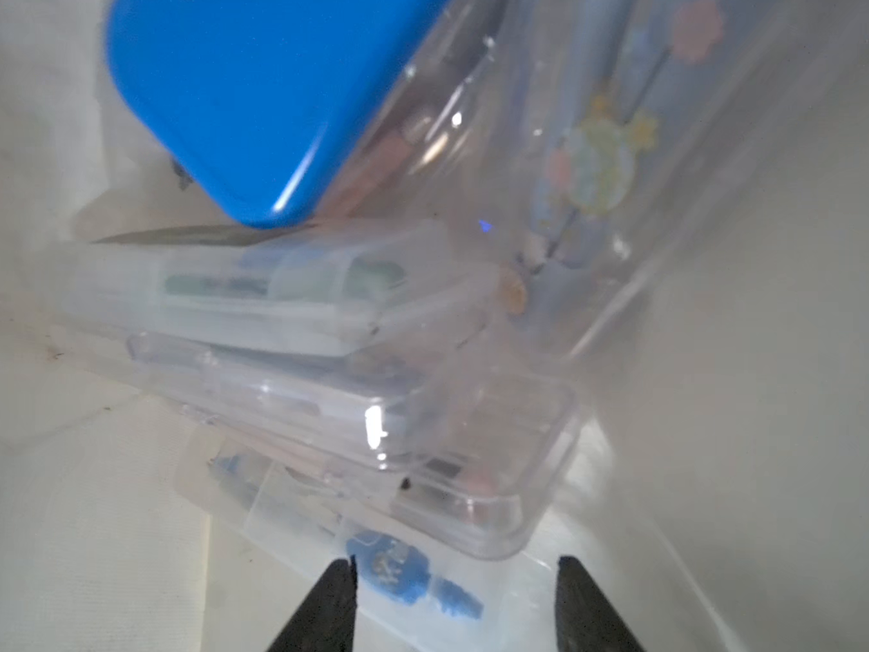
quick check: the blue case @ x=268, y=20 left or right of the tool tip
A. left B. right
A.
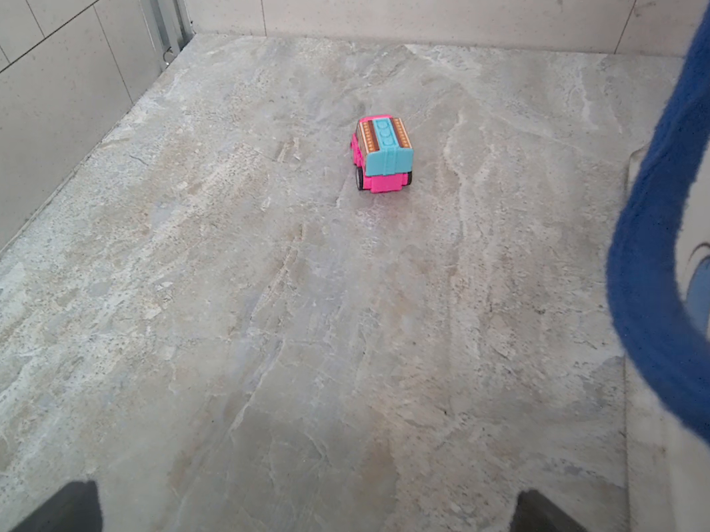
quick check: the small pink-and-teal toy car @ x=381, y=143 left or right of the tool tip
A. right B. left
A.
